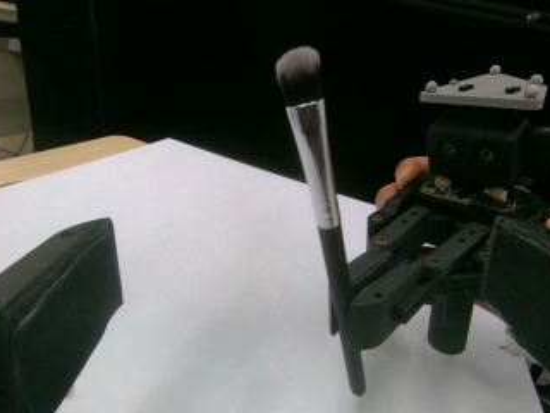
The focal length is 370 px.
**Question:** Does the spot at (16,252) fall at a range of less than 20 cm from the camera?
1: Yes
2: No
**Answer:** 2

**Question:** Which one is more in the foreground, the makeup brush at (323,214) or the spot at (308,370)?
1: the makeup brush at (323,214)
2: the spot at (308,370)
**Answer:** 1

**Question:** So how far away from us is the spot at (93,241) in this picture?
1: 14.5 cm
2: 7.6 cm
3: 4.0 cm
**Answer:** 2

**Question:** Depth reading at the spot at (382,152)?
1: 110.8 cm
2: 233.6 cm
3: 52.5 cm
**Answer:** 1

